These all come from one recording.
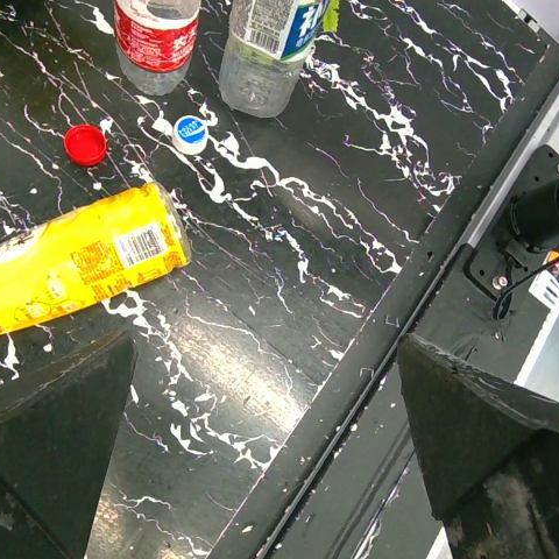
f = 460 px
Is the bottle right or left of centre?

left

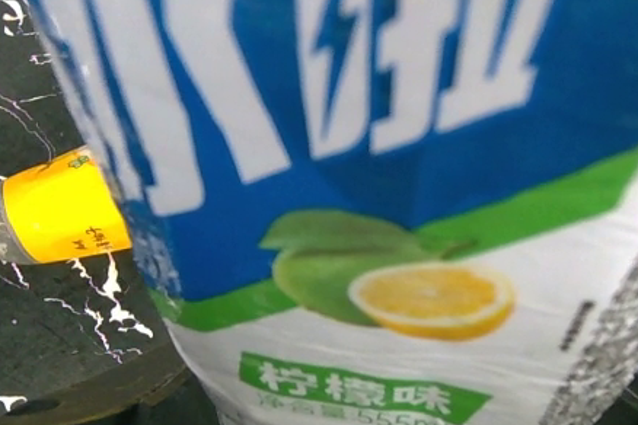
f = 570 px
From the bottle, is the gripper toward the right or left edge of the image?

right

